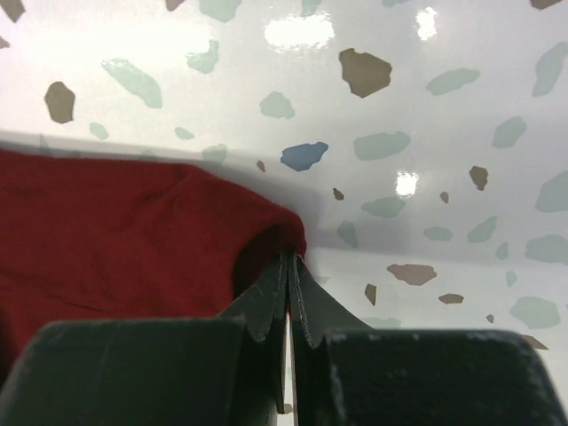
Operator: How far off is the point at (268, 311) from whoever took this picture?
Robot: 8.4 centimetres
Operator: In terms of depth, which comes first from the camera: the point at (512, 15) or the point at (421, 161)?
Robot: the point at (512, 15)
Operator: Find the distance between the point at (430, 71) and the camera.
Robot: 12.0 centimetres
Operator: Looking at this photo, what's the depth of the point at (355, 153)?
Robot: 13.9 centimetres
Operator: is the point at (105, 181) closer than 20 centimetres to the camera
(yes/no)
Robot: yes
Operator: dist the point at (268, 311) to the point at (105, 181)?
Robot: 11.7 centimetres
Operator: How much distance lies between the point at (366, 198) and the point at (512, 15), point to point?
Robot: 7.7 centimetres
